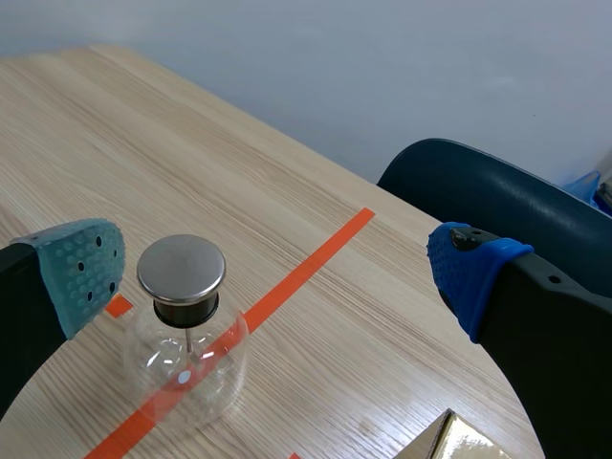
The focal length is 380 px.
[request] From this vantage point, how far off is point 411,67? Round it.
[reply] 104 centimeters
[request] Please tell me the depth of point 86,65 as seen from the camera. Round it.
[reply] 67 centimeters
[request] What distance separates the electroscope at 185,330 from the camera? Round it.
[reply] 24 centimeters
[request] Determine whether point 595,125 or point 488,15 is closer to the camera.
[reply] point 488,15
[request] Give me the range from the camera to point 154,393. Round it.
[reply] 26 centimeters
[request] Judging by depth only, is point 278,158 nearer to the viewer than point 178,325? True or false?
[reply] false
[request] What distance separates point 178,325 from the electroscope at 185,330? Round it.
[reply] 2 centimeters
